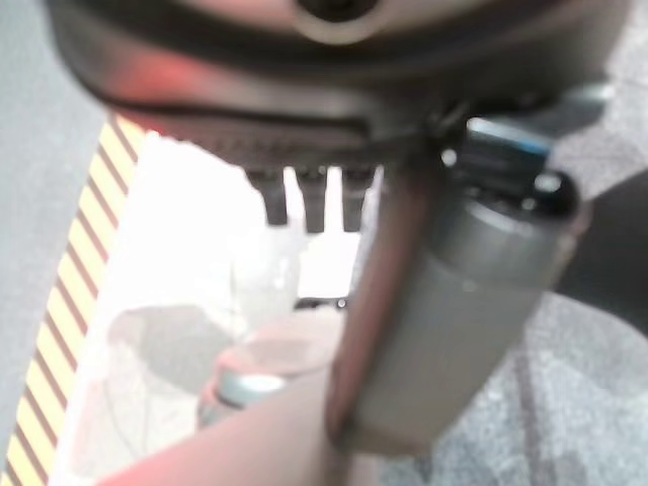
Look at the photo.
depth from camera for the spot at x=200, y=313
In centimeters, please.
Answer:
51.2
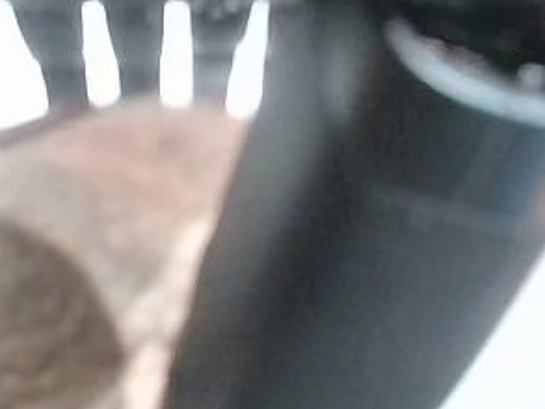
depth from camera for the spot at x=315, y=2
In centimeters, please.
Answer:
6.0
